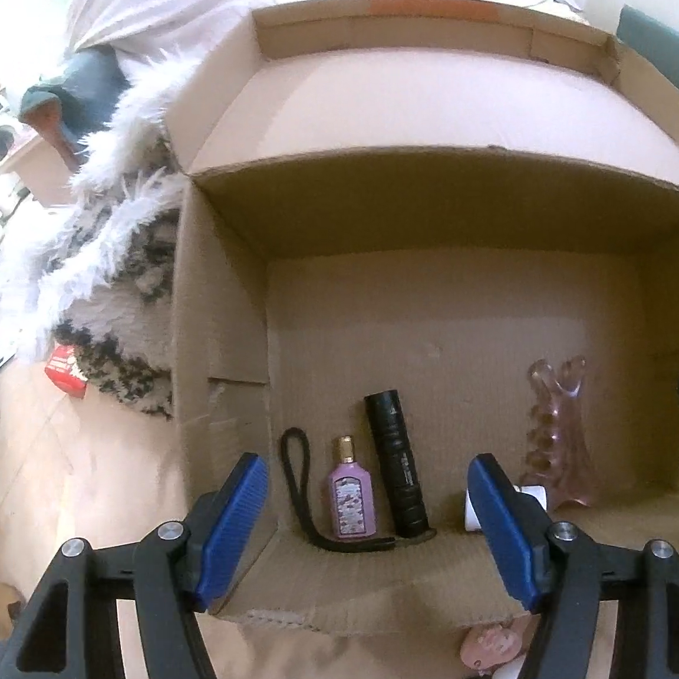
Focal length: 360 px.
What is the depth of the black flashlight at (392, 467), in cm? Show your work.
Actual size ≈ 2.0 cm
Endpoints: (379, 471), (414, 462)
Size in pixels = √((414 - 379)² + (471 - 462)²) = 36 px
Distance from the camera = focal length · actual size / size in pixels = 360 · 2.0 / 36 = 20.0 cm
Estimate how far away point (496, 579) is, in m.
0.135
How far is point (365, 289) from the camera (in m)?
0.217
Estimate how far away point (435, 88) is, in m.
0.144
